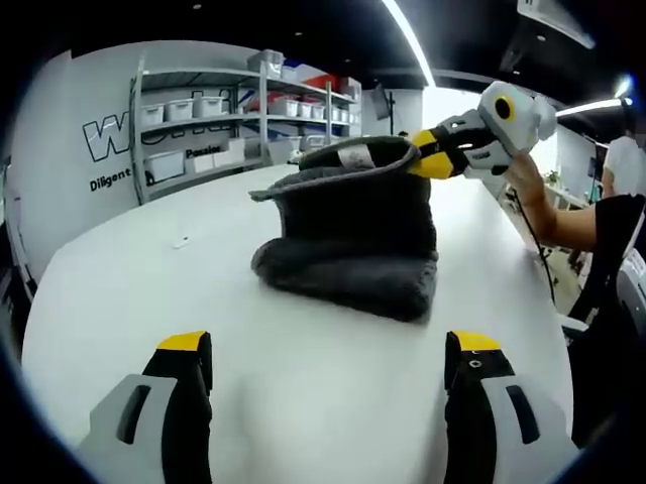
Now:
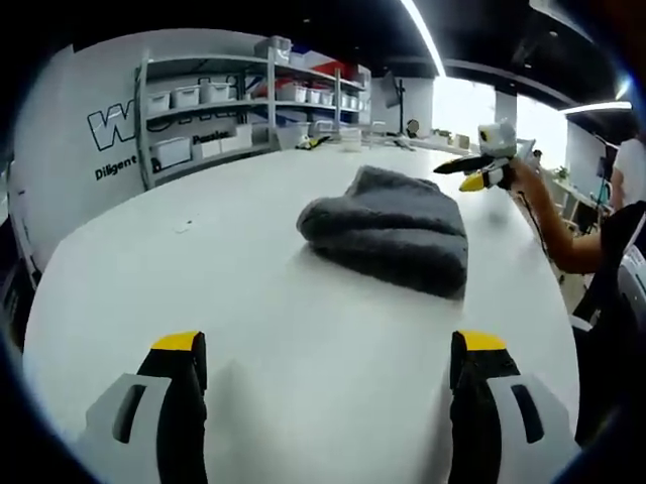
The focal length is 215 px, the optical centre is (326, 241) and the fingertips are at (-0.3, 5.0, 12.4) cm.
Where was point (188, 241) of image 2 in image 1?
[183, 255]
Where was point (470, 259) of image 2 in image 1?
[441, 276]
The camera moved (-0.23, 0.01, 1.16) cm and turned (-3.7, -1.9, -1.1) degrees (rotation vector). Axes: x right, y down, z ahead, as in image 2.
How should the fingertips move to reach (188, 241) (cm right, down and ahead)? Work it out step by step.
Same point in image 1: (183, 255)
Lens distortion: too large to triangulate
Estimated depth ≈ 27.8 cm
Right of the camera ≈ -21.2 cm
Down from the camera ≈ 0.0 cm
Offset = (right, down, depth) - fingertips = (-21.2, 0.0, 27.8) - (-0.3, 5.0, 12.4) = (-20.9, -5.0, 15.4) cm
Between the fingers? no
